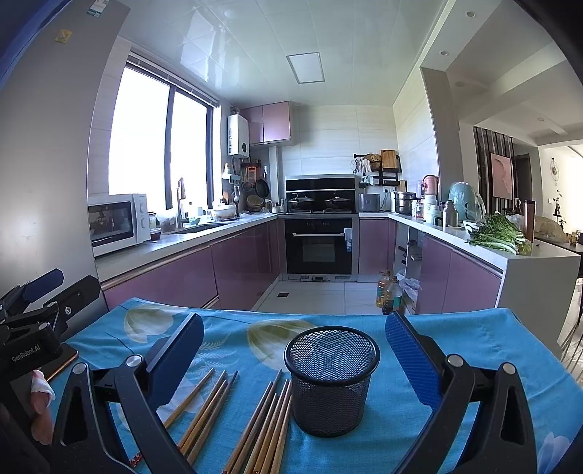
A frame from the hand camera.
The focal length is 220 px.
Comparing the surface at (x=409, y=222) and the surface at (x=399, y=175), the more distant object is the surface at (x=399, y=175).
The surface at (x=216, y=73) lies at roughly 1.5 m from the camera.
Between the surface at (x=385, y=94) and the surface at (x=110, y=178), the greater distance from the camera belongs to the surface at (x=385, y=94).
From the camera's viewpoint, the farther of the surface at (x=392, y=269) and the surface at (x=410, y=245) is the surface at (x=392, y=269).
The estimated distance from the surface at (x=409, y=222) to the surface at (x=410, y=245) is 0.2 m.
The real-world distance between the surface at (x=399, y=175) and the surface at (x=392, y=269) is approximately 1.3 m.
